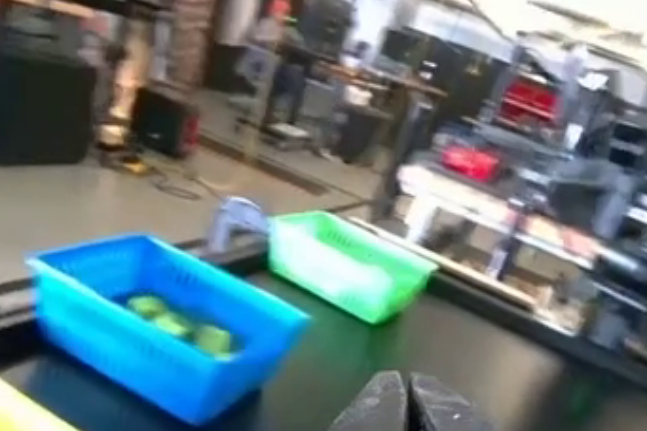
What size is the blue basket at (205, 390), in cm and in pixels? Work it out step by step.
Real size ≈ 16.3 cm
Edge pixels: (41, 254), (265, 379)
Size in the image = √((265 - 41)² + (379 - 254)²) = 257 px
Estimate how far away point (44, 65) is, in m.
3.260
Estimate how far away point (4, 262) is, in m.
2.363
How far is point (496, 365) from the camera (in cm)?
62.1
